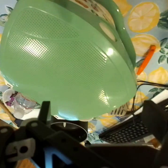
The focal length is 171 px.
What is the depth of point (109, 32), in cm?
28.4
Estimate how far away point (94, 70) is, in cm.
30.3
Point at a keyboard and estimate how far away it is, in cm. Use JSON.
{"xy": [129, 130], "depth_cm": 70.4}
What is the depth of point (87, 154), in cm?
7.9
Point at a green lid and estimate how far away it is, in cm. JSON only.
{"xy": [64, 62], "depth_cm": 30.0}
